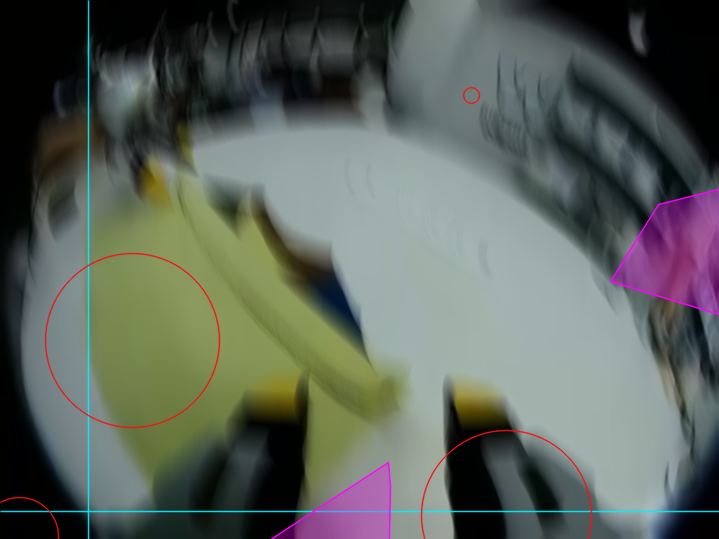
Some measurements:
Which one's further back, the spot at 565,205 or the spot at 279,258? the spot at 565,205
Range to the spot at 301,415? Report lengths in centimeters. roughly 8.1 cm
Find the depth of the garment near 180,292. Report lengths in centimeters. roughly 14.2 cm
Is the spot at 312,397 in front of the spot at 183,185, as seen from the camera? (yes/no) yes
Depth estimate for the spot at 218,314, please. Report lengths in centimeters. roughly 14.3 cm
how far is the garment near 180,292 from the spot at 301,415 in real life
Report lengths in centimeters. roughly 14.5 cm
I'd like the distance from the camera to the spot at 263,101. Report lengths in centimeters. roughly 151.4 cm
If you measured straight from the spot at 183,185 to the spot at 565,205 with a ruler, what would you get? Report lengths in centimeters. roughly 201.3 cm
